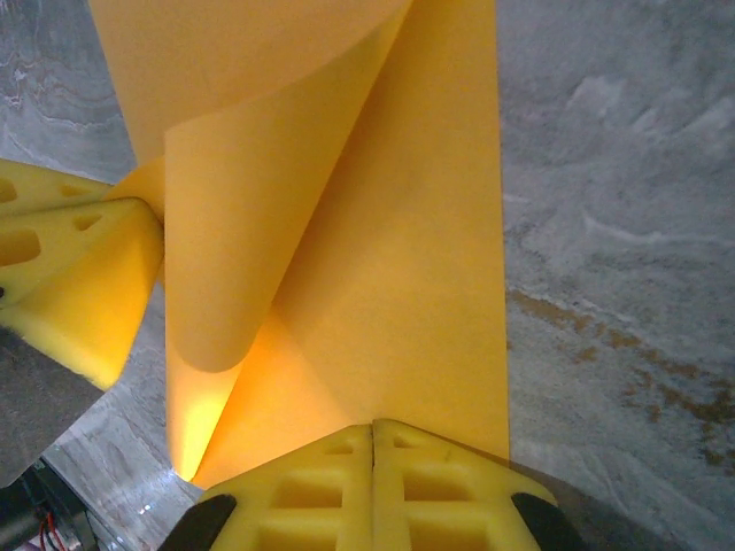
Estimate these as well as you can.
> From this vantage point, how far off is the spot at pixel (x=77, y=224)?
~9.2cm
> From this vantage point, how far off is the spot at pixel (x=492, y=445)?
~7.6cm
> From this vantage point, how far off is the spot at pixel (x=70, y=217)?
~9.1cm
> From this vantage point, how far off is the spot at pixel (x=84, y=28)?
~11.9cm
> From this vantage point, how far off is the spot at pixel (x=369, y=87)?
~6.8cm
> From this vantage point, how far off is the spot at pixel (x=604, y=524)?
~6.7cm
